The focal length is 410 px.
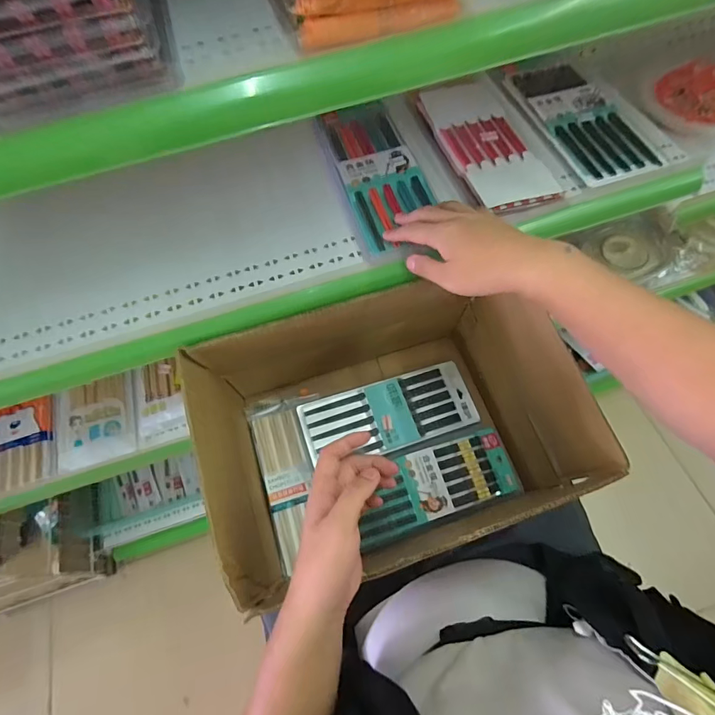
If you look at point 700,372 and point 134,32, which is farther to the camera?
point 700,372

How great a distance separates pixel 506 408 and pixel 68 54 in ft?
2.16

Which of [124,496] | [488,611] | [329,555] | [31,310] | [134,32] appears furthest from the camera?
[124,496]

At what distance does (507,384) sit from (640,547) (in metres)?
0.31

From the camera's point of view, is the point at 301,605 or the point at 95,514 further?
the point at 95,514

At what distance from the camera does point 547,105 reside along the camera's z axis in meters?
0.60

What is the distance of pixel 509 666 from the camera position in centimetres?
32.8

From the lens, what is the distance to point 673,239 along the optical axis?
0.89 metres

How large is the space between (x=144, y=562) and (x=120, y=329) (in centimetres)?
114.0

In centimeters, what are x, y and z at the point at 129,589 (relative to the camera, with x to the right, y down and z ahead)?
(-70.1, 71.3, 126.9)

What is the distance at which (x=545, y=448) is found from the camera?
58.8 cm

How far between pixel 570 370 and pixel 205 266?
1.493 ft

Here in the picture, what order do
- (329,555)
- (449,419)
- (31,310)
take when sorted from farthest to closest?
(449,419) > (31,310) > (329,555)

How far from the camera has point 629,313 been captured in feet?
1.12

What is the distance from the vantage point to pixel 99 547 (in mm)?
1129

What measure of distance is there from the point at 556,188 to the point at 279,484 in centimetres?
57.2

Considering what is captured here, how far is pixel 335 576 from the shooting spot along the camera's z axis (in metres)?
0.33

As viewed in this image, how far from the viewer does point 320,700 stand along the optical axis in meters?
0.34

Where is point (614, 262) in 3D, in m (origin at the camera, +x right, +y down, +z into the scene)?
(0.548, -0.202, 0.881)

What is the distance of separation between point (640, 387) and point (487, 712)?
28.2 centimetres

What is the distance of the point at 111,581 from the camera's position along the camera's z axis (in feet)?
4.07

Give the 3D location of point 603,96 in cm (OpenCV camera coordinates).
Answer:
(36.4, -38.6, 61.1)

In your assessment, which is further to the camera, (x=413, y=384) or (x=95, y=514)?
(x=95, y=514)
